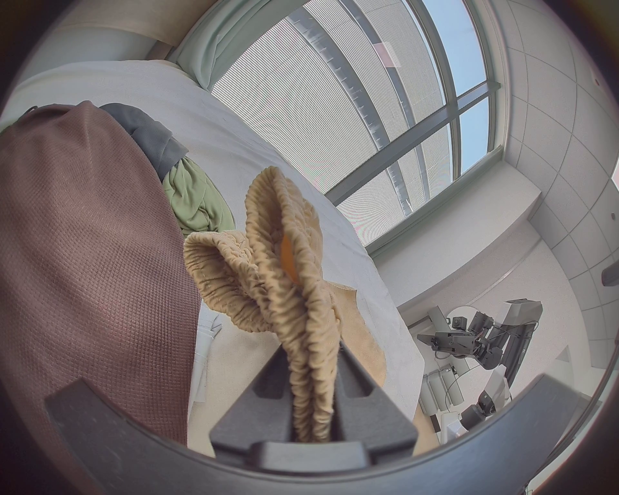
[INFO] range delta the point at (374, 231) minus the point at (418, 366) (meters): 1.3
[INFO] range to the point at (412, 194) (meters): 1.7
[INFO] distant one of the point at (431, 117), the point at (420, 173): point at (420, 173)
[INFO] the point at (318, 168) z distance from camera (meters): 1.3
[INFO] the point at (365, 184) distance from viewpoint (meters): 1.5
